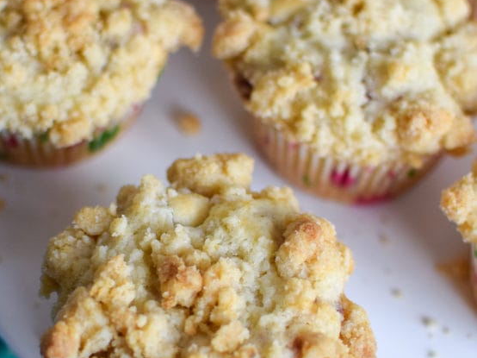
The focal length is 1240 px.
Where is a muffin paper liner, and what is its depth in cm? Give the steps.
Position in the image: (334, 171)
Opposite edges: (258, 146), (411, 185)
Size in pixels = √((411 - 258)² + (185 - 146)²) = 158 px
Actual size ≈ 4.6 cm
Depth = focal length · actual size / size in pixels = 1240 · 4.6 / 158 = 36.1 cm
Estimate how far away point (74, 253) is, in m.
0.320
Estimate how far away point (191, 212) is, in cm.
32.2
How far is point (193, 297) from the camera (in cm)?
30.7
